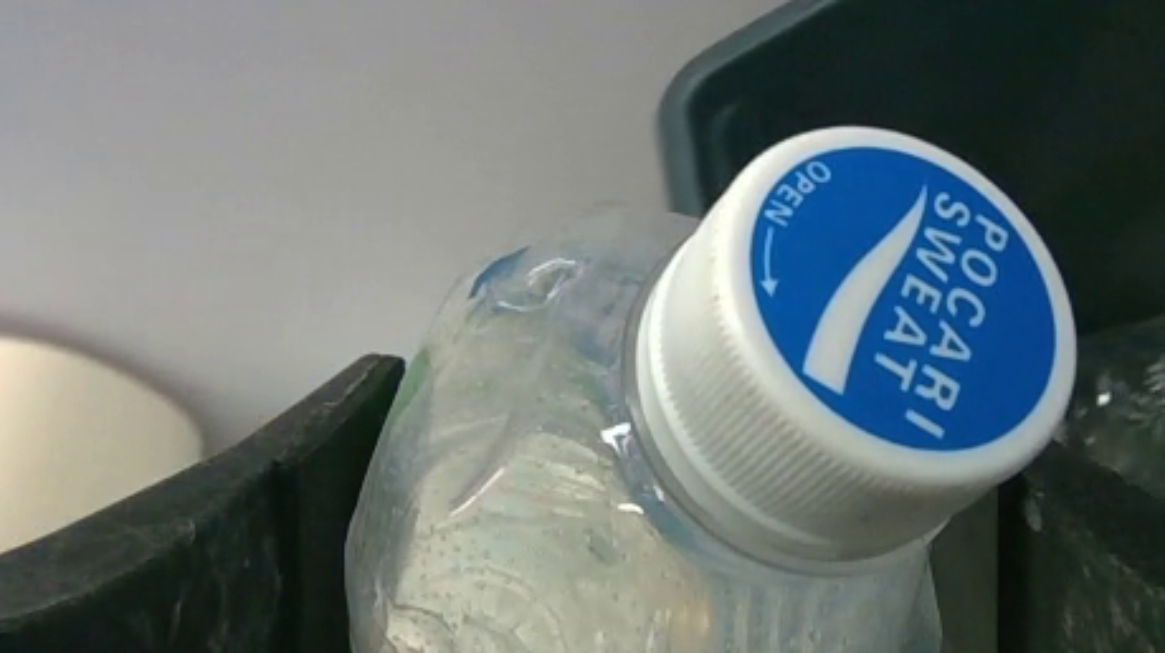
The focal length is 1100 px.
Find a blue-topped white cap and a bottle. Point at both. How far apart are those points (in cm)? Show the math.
Blue-topped white cap: pixel (854, 345), depth ~ 8.5 cm
Bottle: pixel (720, 398), depth ~ 8.7 cm
Gap in the image plane ~ 1.1 cm
Depth gap = 8.7 - 8.5 = 0.2 cm
Total distance = sqrt(gap in the image plane**2 + depth gap**2) = sqrt(1.1**2 + 0.2**2) = 1.1 cm
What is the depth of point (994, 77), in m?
0.36
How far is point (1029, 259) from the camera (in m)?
0.10
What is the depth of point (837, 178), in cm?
9.3
